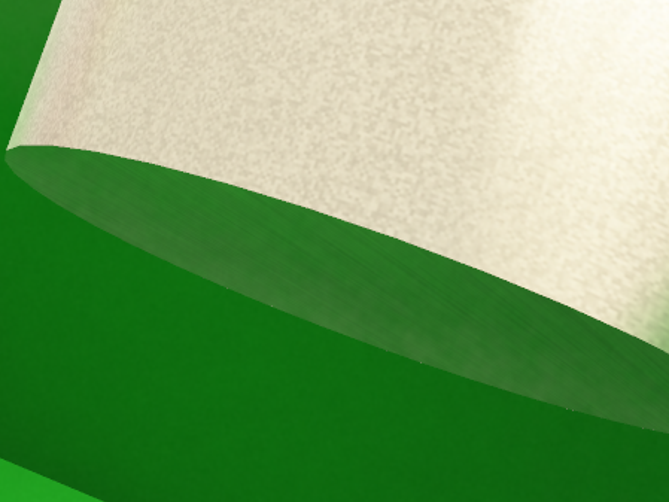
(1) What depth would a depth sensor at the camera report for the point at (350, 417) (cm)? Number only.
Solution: 49.5
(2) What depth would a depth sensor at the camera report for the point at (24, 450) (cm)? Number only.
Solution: 63.1
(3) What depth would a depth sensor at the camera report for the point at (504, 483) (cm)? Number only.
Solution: 46.1
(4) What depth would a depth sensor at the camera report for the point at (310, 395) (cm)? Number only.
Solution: 50.4
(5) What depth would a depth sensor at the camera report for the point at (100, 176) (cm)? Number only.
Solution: 26.5
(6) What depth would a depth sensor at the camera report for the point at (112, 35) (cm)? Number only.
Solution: 24.8
